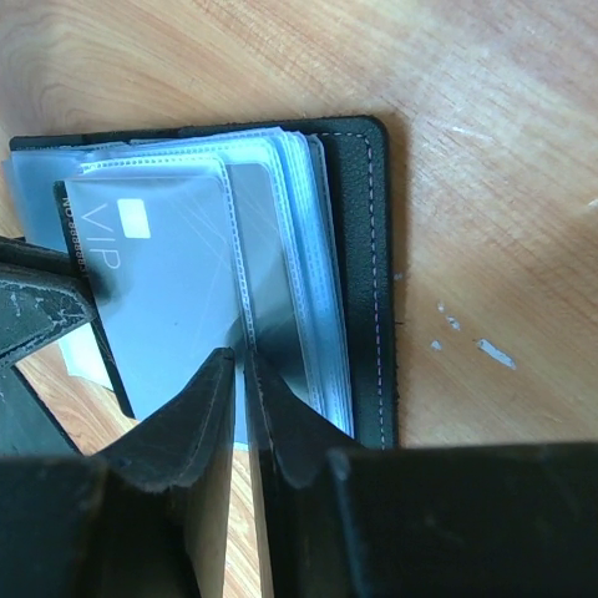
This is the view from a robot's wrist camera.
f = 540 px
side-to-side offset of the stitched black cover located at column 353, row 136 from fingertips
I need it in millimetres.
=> Around 28mm to the right.
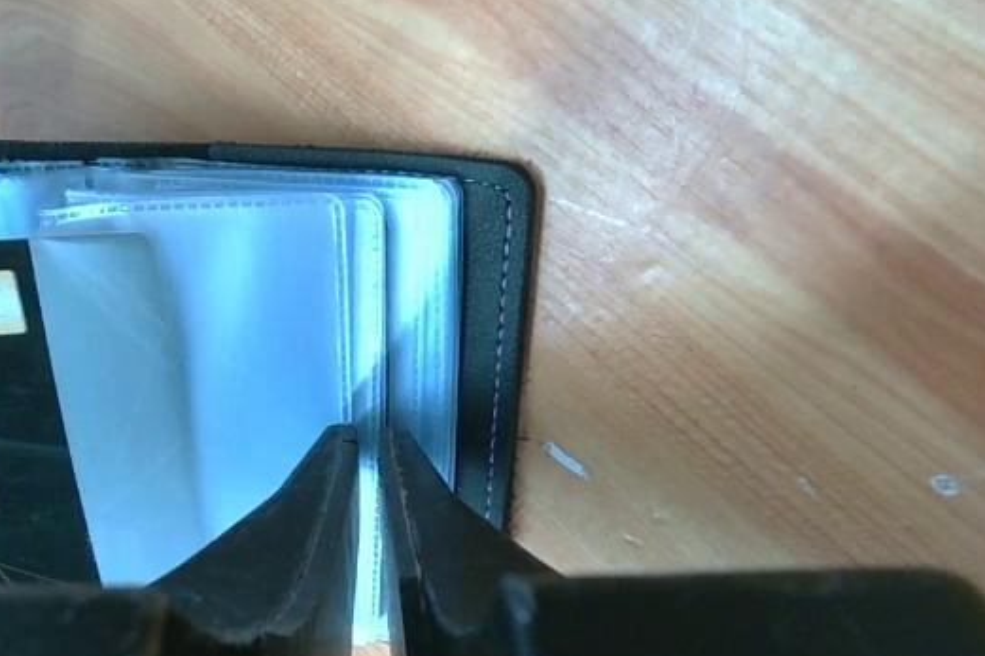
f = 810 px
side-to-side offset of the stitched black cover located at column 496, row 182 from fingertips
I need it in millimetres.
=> Around 24mm to the right.
